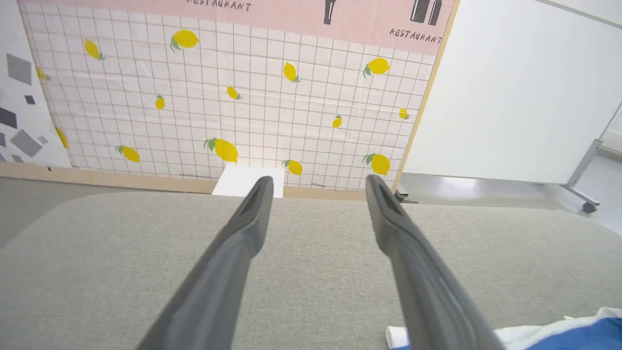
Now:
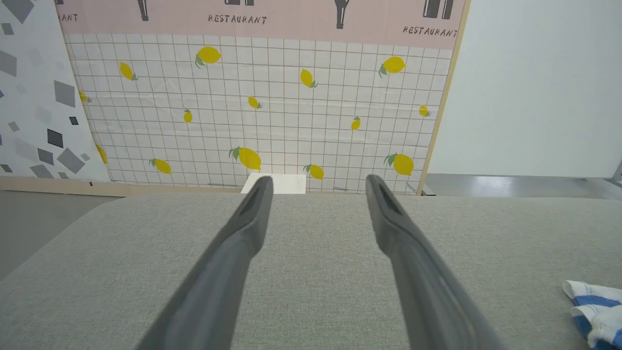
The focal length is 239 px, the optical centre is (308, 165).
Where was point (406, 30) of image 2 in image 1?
[393, 32]
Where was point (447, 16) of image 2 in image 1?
[433, 22]
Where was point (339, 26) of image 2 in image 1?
[326, 21]
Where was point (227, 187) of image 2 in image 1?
[200, 179]
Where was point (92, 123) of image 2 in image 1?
[51, 103]
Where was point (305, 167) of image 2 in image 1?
[284, 162]
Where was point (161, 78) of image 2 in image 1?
[131, 60]
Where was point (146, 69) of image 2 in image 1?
[114, 49]
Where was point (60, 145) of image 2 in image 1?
[14, 125]
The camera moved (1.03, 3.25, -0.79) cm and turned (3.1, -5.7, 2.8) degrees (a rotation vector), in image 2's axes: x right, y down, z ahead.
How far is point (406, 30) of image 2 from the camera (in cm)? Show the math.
In image 1: (393, 32)
Lens distortion: small
Corrected for the turn = (393, 32) rotated by (-3.1, 5.7, -2.8) degrees = (411, 39)
Shift in y = 39 - 30 = 9 px, too small to triangulate
Depth by eye ≈ 72.0 cm
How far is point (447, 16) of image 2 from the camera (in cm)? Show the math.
In image 1: (433, 22)
Lens distortion: small
Corrected for the turn = (433, 22) rotated by (-3.1, 5.7, -2.8) degrees = (453, 25)
Shift in y = 25 - 16 = 9 px, too small to triangulate
Depth by eye ≈ 70.4 cm
